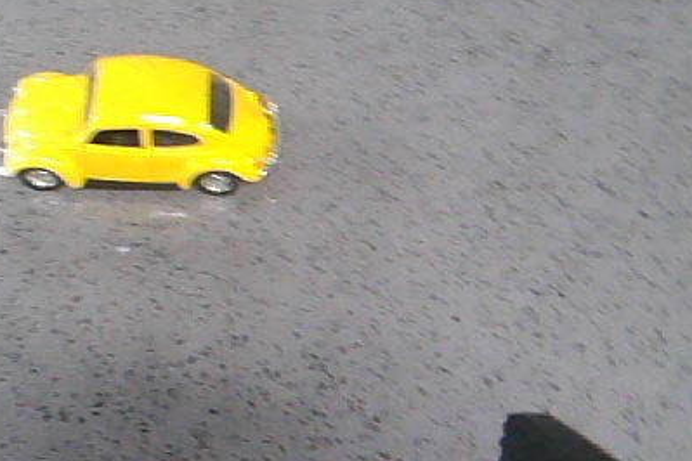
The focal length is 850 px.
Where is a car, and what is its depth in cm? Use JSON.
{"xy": [143, 118], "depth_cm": 30.8}
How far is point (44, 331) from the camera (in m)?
0.305
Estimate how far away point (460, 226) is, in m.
0.326
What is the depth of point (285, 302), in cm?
30.9
